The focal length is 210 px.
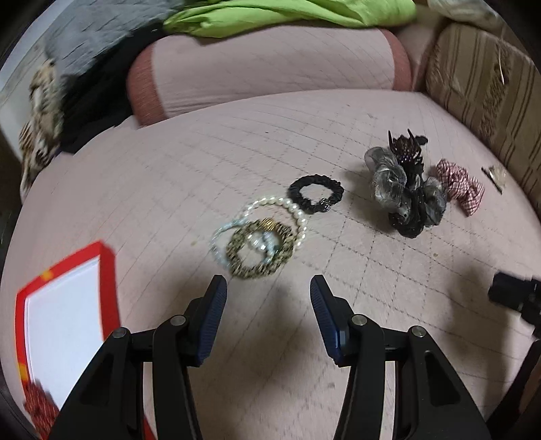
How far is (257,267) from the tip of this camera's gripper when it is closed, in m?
0.053

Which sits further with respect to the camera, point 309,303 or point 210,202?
point 210,202

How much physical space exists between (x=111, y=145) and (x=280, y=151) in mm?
408

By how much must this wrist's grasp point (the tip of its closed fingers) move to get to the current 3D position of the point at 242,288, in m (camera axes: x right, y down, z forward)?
(-0.023, 0.018, 0.042)

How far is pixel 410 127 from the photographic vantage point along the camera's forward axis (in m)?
0.296

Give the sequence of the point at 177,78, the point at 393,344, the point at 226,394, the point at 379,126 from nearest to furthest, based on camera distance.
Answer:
the point at 393,344 < the point at 226,394 < the point at 379,126 < the point at 177,78

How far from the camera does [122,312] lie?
0.161 metres

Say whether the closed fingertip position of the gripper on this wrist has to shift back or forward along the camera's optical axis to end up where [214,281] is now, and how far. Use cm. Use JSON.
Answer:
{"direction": "back", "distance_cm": 2.1}

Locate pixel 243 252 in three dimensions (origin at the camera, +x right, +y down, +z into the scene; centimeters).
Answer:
(-2.4, 2.4, 19.1)

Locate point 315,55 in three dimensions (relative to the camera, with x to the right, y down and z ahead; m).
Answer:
(0.108, -0.404, 0.358)

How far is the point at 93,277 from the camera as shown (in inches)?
6.82

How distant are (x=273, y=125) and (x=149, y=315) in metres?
0.310

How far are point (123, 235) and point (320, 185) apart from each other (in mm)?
247

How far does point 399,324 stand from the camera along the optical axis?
0.456ft

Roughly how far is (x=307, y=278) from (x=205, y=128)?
30.3 centimetres

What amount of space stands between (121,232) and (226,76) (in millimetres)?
389

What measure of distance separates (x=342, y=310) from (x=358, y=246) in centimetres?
11.7

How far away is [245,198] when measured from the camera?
227mm

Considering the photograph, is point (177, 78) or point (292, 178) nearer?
point (292, 178)

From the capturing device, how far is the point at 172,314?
0.161 metres

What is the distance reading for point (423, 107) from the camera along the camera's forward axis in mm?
361

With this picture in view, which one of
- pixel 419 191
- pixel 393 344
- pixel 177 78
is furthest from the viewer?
pixel 177 78

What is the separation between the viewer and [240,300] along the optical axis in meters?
0.167

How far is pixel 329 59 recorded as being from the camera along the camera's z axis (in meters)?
0.368

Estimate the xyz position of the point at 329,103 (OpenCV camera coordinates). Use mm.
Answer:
(118, -245, 351)

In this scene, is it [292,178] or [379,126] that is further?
[379,126]

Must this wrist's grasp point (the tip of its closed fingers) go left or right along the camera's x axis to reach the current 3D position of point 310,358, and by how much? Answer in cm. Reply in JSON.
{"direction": "right", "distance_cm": 3.1}
